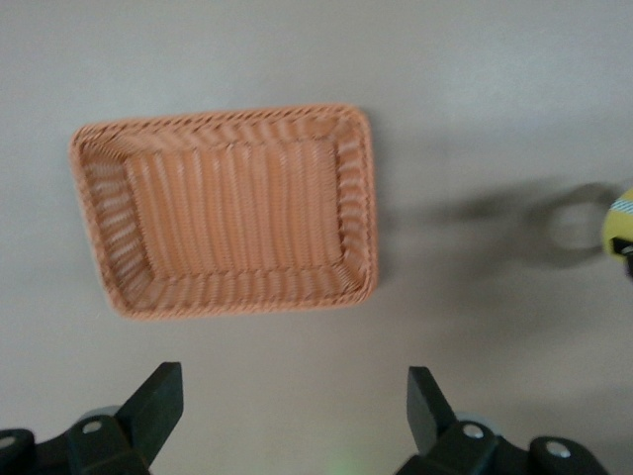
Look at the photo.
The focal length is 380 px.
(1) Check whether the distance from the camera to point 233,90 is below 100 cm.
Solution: Yep
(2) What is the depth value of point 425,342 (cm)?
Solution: 58.2
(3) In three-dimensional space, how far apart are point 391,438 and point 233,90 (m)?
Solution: 0.582
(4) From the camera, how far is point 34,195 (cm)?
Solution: 50.6
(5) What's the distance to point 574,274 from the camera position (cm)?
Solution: 55.7
